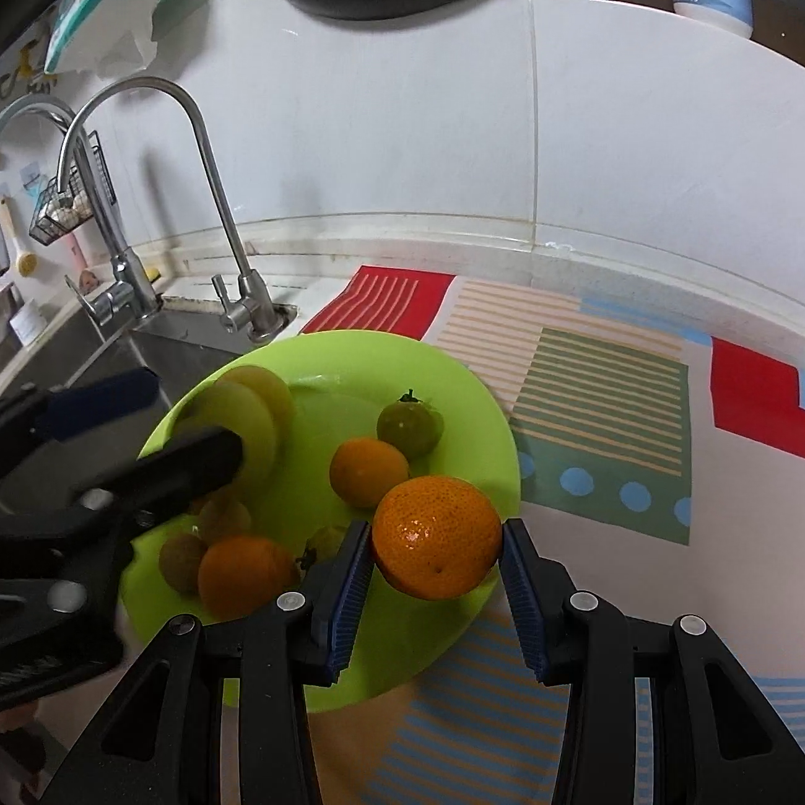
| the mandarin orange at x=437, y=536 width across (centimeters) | 3.8 |
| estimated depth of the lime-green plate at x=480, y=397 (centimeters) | 19.1 |
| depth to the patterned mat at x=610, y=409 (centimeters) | 20.5 |
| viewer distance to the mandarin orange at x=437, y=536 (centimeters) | 10.1 |
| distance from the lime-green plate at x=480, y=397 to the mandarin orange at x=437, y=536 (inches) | 4.0 |
